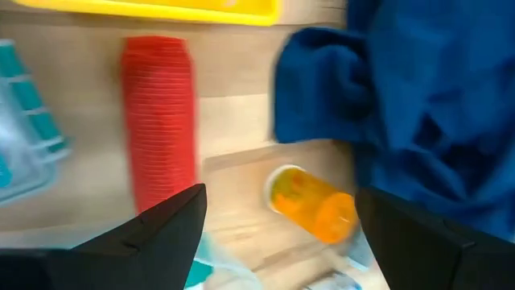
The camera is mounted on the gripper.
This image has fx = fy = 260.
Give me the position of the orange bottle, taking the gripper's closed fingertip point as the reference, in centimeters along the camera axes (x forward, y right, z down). [8.8, 2.3, 1.8]
